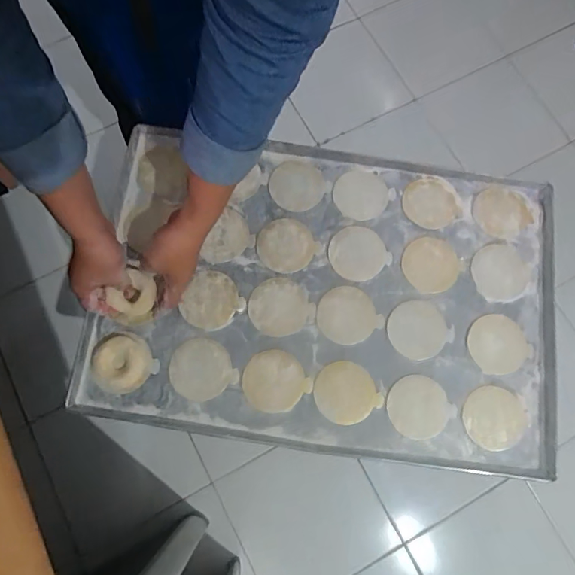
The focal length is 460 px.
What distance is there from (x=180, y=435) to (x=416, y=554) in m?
0.57

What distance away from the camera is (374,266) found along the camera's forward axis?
623mm

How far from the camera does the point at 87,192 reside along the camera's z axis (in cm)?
48.4

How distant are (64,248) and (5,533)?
3.088 ft

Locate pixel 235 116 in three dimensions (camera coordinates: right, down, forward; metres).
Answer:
(-0.045, -0.148, 0.397)

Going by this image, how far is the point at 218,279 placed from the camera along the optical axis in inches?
24.15

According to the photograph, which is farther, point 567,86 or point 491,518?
point 567,86

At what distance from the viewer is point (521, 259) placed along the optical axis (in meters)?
0.65

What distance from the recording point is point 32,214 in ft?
3.67

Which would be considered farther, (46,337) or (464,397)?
(46,337)

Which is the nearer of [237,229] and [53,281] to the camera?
[237,229]

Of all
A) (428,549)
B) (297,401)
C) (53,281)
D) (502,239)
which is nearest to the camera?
(297,401)

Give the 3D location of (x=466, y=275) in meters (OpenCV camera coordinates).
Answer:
(0.244, -0.017, 0.624)

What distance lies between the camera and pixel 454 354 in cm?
59.5

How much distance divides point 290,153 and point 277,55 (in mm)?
303

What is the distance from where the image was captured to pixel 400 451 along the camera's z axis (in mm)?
563

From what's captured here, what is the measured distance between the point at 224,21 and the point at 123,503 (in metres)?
0.87

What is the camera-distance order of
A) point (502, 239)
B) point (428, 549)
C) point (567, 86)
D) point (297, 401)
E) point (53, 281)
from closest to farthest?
point (297, 401)
point (502, 239)
point (428, 549)
point (53, 281)
point (567, 86)

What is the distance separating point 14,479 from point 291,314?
36.2cm

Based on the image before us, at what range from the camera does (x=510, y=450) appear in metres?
0.58

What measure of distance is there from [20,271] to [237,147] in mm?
878

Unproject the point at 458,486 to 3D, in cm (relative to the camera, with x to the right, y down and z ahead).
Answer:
(34.3, 39.8, 91.6)

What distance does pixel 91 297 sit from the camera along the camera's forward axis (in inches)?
21.82
